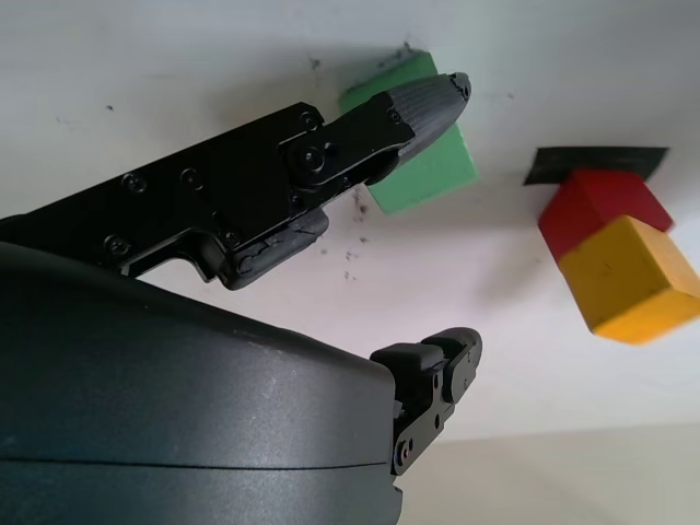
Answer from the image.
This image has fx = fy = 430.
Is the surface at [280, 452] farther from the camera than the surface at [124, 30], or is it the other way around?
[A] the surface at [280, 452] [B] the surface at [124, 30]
[B] the surface at [124, 30]
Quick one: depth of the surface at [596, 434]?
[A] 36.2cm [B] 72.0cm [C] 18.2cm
[B] 72.0cm
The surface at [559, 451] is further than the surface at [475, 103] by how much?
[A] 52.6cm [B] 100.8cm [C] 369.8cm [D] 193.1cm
[A] 52.6cm
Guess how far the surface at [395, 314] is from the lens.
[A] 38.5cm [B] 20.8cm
[A] 38.5cm
